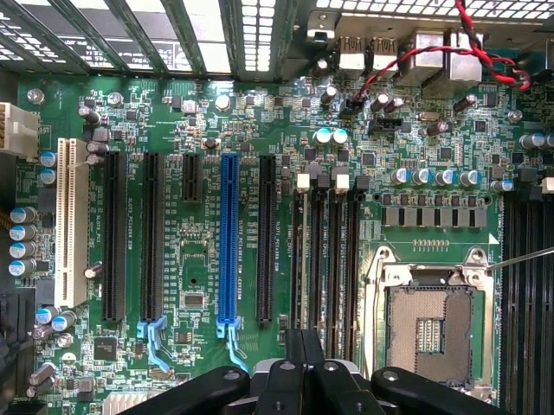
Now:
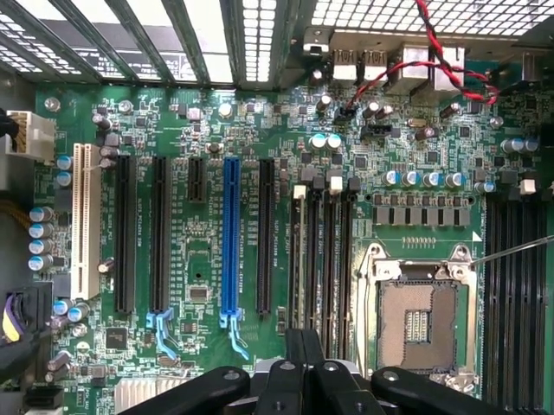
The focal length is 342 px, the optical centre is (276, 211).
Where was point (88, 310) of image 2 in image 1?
[75, 319]
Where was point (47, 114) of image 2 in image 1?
[30, 107]
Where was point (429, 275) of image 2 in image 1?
[442, 280]
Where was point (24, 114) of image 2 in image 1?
[3, 106]
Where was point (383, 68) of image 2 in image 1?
[394, 57]
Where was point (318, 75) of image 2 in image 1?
[323, 65]
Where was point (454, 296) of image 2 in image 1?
[469, 303]
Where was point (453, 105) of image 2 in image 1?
[468, 97]
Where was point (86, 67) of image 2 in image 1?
[72, 56]
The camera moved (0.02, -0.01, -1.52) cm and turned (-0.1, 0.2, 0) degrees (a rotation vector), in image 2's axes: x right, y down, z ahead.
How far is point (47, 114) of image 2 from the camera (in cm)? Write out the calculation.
In image 1: (30, 107)
Lens distortion: small
With the camera's turn undone = (30, 107) rotated by (0.1, -0.2, 0) degrees = (28, 106)
Disparity in x = 28 - 47 = -19 px
Pixels from centre = 28 - 276 = -248 px
Depth = (focal length * move right - pixels from centre * move ahead) / disparity = (342 * 0.02 - (-248) * (-1.52)) / (-19) = (6.84 - 376.96) / (-19) = -370.12 / (-19) = 19.5 cm
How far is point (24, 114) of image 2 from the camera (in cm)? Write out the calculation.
In image 1: (3, 106)
Lens distortion: small
With the camera's turn undone = (3, 106) rotated by (0.1, -0.2, 0) degrees = (1, 105)
Disparity in x = 1 - 24 = -23 px
Pixels from centre = 1 - 276 = -275 px
Depth = (focal length * move right - pixels from centre * move ahead) / disparity = (342 * 0.02 - (-275) * (-1.52)) / (-23) = (6.84 - 418) / (-23) = -411.16 / (-23) = 17.9 cm
